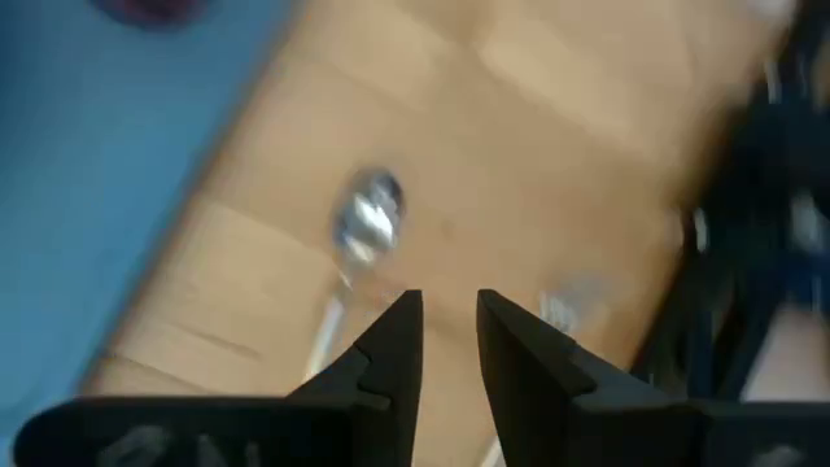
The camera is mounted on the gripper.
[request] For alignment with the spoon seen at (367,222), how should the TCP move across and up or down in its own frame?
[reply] 1.5 inches to the left, 0.9 inches down
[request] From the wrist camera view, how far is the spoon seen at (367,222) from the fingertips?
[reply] roughly 5.6 inches
